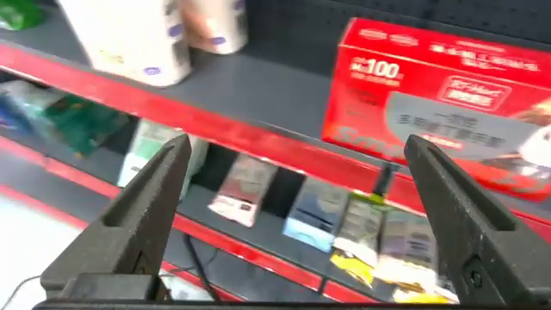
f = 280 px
Operator: the depth at the point at (153, 49) in cm? Number only.
Robot: 36.7
Operator: What is the distance between the camera and the toilet-roll pack at pixel (129, 34) in cm? Number only.
Robot: 36.1
Operator: At what distance from the camera does the point at (461, 144) appear in cm? Number only.
Robot: 27.6
Operator: camera to the point at (484, 14) distance pls
(in cm) Number only.
Robot: 42.9
Operator: Next, the distance between the toilet-roll pack at pixel (129, 34) and the red box at pixel (448, 95). (in cm) Number only.
Robot: 36.8
